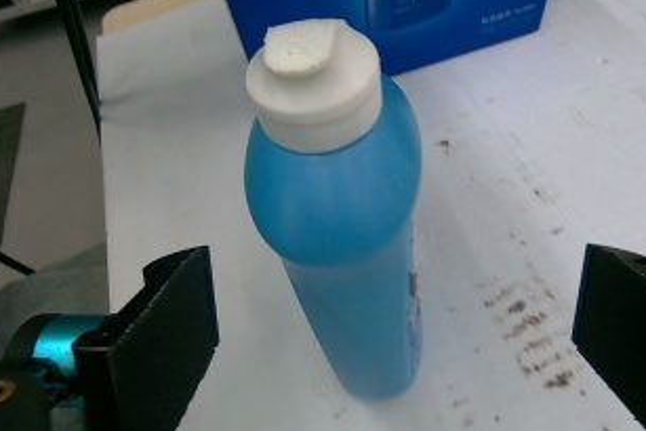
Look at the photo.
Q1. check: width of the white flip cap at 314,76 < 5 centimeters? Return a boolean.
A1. true

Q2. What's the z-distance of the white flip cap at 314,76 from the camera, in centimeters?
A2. 9.9

